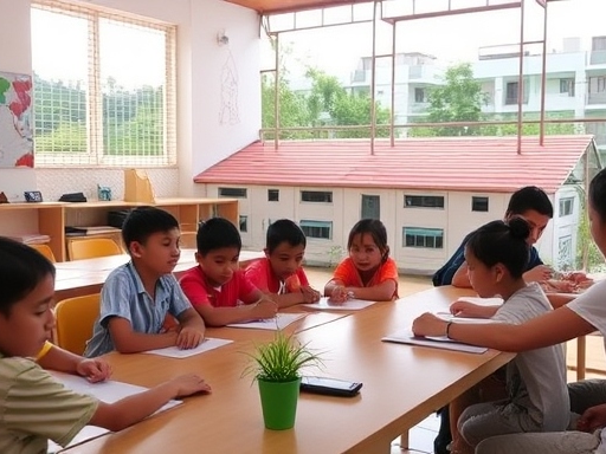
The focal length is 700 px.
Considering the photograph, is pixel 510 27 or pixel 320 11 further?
pixel 320 11

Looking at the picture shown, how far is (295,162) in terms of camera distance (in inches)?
345

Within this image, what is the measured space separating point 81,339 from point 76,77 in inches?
209

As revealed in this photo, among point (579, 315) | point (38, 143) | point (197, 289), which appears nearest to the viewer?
point (579, 315)

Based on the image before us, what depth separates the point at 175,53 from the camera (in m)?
8.31

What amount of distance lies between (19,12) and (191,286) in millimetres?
4780

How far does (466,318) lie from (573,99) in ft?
18.7

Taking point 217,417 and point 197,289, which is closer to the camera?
point 217,417

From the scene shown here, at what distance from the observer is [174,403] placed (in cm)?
151

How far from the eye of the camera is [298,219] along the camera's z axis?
8.34 m

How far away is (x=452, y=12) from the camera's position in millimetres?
7856

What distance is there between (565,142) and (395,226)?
195cm

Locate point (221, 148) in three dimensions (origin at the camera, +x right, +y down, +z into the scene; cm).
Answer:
(-103, -100, 891)

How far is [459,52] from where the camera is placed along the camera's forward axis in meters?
8.41

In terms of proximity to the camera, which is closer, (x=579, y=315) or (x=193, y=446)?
(x=193, y=446)

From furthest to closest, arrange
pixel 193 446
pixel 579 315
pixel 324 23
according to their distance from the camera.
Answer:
pixel 324 23
pixel 579 315
pixel 193 446

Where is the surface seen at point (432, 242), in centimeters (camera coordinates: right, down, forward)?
(139, 17, 755)

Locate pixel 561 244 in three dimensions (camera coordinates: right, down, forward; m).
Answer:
(2.66, 0.18, 7.26)

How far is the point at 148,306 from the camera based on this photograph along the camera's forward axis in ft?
7.35

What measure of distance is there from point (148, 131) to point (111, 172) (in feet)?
2.80

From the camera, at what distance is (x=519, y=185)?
22.8 ft

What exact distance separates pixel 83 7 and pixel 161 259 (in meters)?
5.65

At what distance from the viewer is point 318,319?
2541 millimetres
